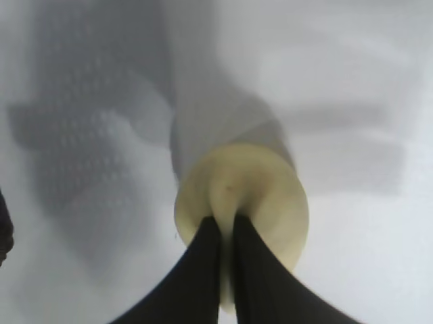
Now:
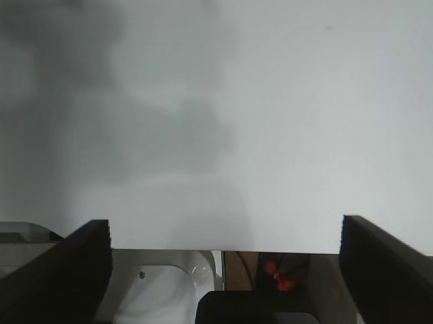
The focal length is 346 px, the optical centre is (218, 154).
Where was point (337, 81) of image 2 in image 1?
out of view
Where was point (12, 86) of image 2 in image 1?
out of view
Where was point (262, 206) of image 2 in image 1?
out of view
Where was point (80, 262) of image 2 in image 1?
on the gripper
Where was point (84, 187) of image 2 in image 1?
out of view
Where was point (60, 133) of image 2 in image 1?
out of view
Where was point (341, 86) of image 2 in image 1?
out of view
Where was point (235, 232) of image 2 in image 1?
out of view
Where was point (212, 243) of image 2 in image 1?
out of view
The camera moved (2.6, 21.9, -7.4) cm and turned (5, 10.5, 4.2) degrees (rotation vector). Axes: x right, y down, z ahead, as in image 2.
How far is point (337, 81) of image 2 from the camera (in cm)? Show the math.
In image 1: out of view, so can't triangulate
Estimated depth ≈ 27.0 cm
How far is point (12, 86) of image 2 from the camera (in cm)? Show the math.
In image 1: out of view, so can't triangulate
Estimated depth ≈ 28.0 cm
